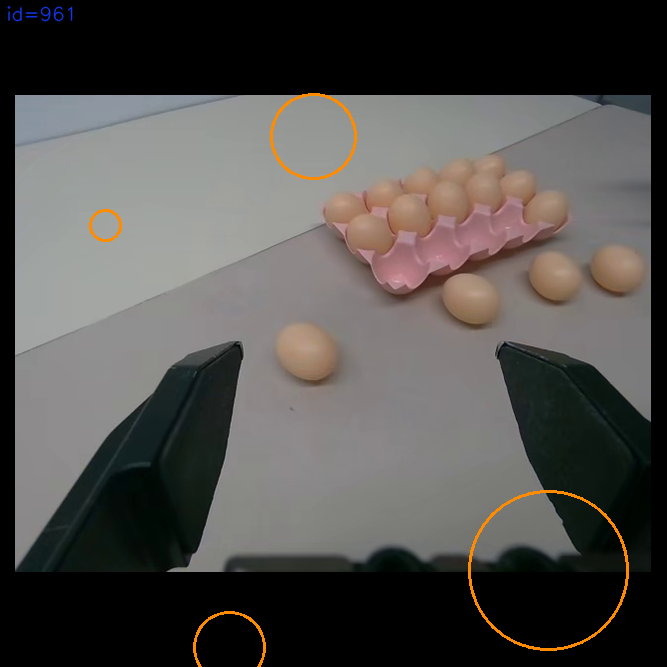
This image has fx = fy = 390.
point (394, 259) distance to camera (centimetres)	34.2
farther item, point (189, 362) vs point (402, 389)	point (402, 389)
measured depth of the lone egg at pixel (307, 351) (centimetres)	26.5
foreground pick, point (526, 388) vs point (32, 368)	point (526, 388)
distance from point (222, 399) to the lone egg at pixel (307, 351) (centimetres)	17.9
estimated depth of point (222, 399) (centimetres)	8.6
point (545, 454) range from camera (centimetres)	8.2
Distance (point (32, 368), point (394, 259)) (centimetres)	30.1
